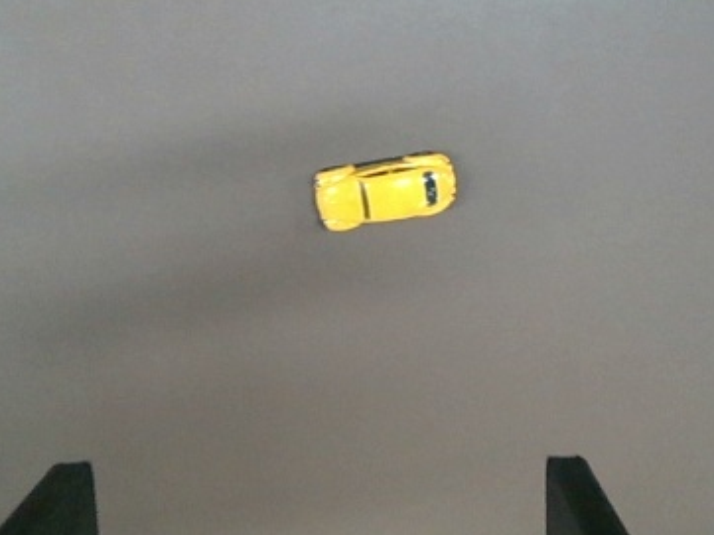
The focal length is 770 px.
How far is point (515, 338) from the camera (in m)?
0.629
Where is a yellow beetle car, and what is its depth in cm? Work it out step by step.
Position in the image: (413, 186)
Opposite edges: (315, 203), (455, 178)
Span in pixels = √((455 − 315)² + (203 − 178)²) = 142 px
Physical span ≈ 10.8 cm
Distance = focal length × physical span ÷ span in pixels = 770 × 10.8 ÷ 142 = 58.6 cm
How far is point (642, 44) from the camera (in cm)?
58.0
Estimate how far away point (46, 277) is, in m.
0.621
